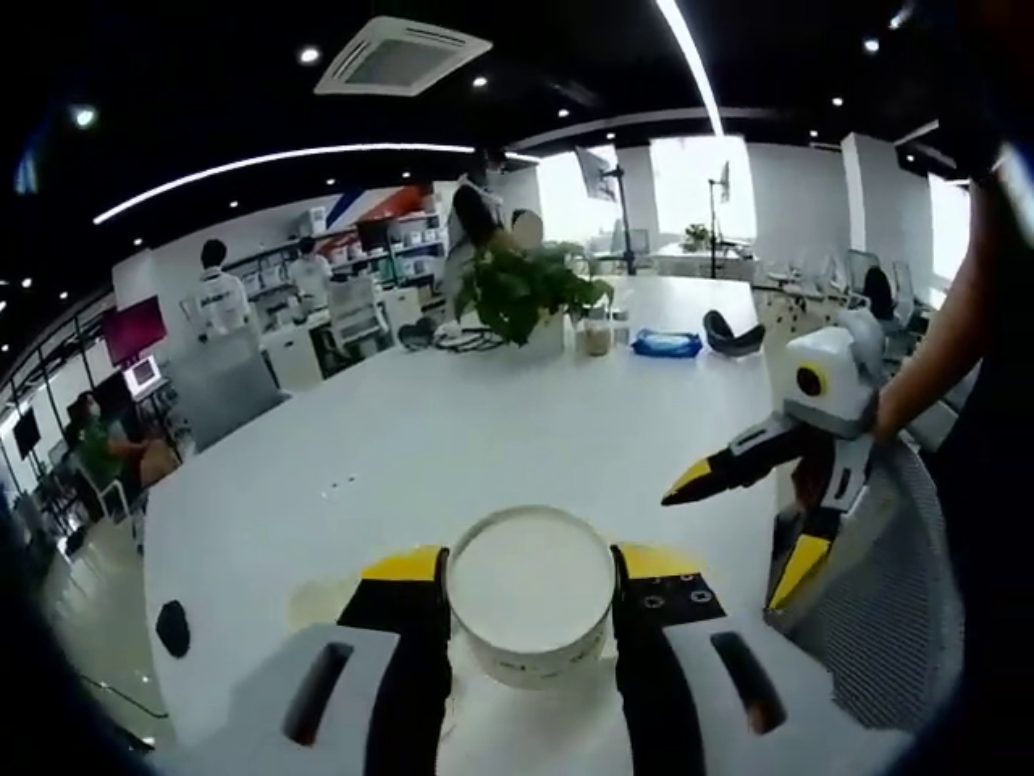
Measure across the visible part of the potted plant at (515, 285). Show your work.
Real size ≈ 30.7 cm
Edges: (470, 264), (580, 316)
Size in the image = √((580 − 470)² + (316 − 264)²) = 122 px
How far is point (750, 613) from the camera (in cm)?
21.9
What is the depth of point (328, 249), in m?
4.526
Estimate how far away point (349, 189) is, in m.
4.592
